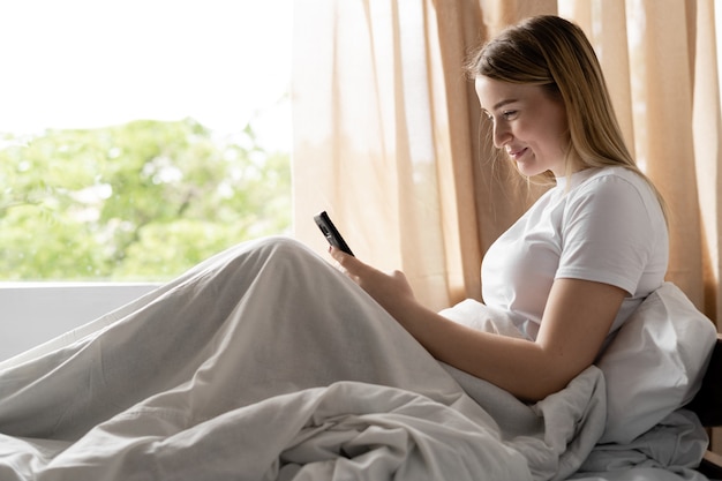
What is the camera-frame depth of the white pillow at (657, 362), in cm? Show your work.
Edges: (704, 314), (599, 442)
Actual span parallel to the image plane ≈ 26.1 cm
Span in pixels = √((704 − 599)² + (442 − 314)²) = 166 px
Focal length ≈ 840 px
Depth = focal length × actual span / span in pixels = 840 × 26.1 / 166 = 132.1 cm
